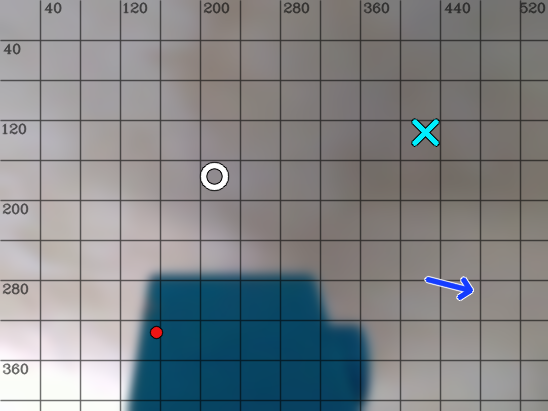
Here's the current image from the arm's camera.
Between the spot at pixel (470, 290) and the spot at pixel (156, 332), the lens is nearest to the spot at pixel (156, 332).
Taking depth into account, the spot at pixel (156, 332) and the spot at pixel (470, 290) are 89 mm apart.
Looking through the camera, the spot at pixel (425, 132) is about 129 mm away.
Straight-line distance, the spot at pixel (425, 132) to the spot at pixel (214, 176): 40 mm.
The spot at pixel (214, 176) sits 127 mm from the camera.
